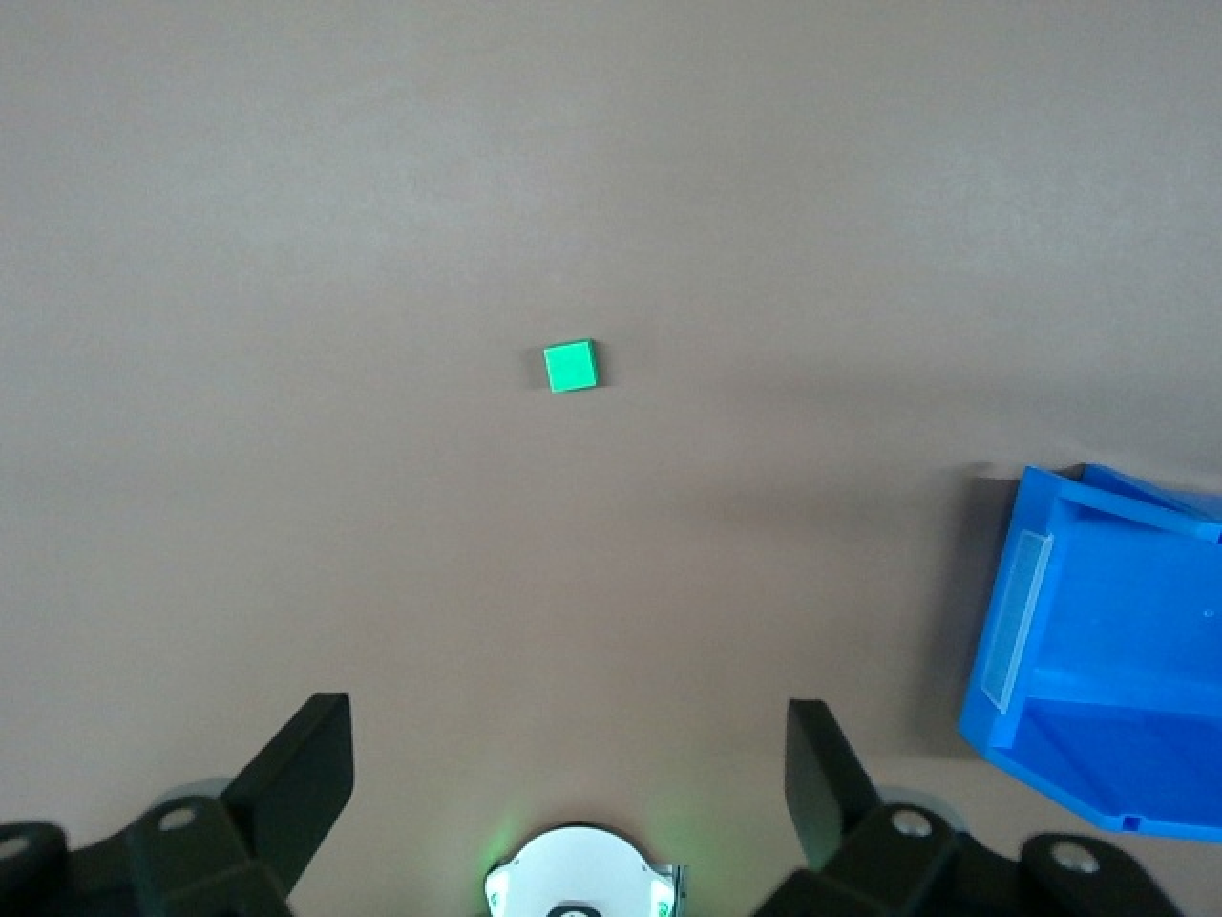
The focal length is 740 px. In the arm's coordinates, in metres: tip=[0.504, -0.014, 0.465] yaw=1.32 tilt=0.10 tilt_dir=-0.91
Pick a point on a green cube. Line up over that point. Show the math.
Green cube: at (571, 365)
Spot straight below the gripper: (638, 446)
Error right in the picture ≈ -0.050 m
Error up in the picture ≈ 0.071 m
Picture right, in the arm's axes = (cos(yaw), sin(yaw)) = (cos(1.32), sin(1.32)) = (0.248, 0.969)
Picture up, in the arm's axes = (-sin(yaw), cos(yaw)) = (-0.969, 0.248)
Move = error right × picture right + error up × picture up = -0.050 × (0.248, 0.969) + 0.071 × (-0.969, 0.248) = (-0.081, -0.031) m
New position = tip + move = (0.504, -0.014) + (-0.081, -0.031) = (0.423, -0.045) m
Distance to move = √((-0.081)² + (-0.031)²) = 0.087 m
Lined up to begin with (within 0.02 m)? 0.087 ≥ 0.02, so no
